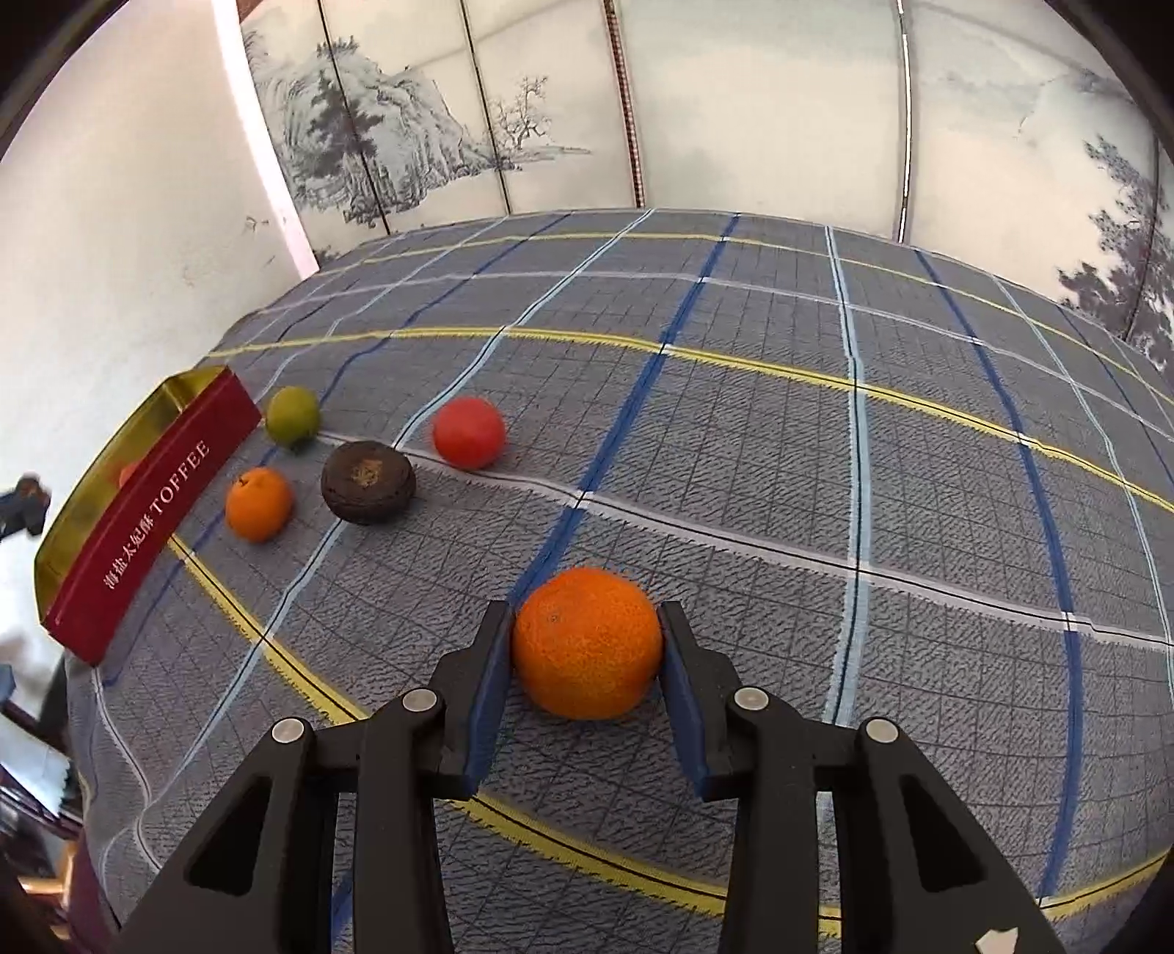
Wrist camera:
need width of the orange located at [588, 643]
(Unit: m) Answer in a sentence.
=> The width across the orange located at [588, 643] works out to 0.036 m.
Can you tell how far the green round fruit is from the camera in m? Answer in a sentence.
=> The green round fruit lies at roughly 0.210 m from the camera.
